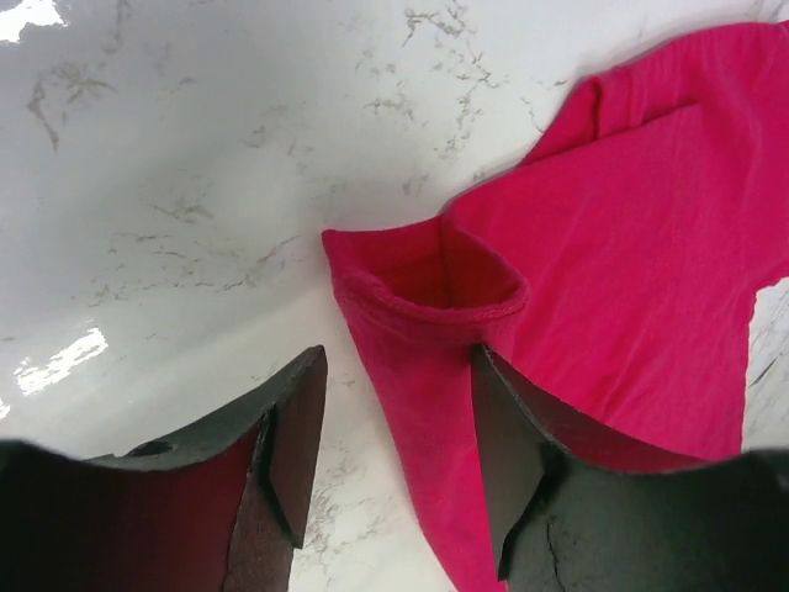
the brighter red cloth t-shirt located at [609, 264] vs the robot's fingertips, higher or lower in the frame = Higher
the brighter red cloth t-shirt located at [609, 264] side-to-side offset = Right: 0.114 meters
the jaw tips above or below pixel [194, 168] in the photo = Below
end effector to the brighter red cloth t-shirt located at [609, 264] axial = 0.099 meters
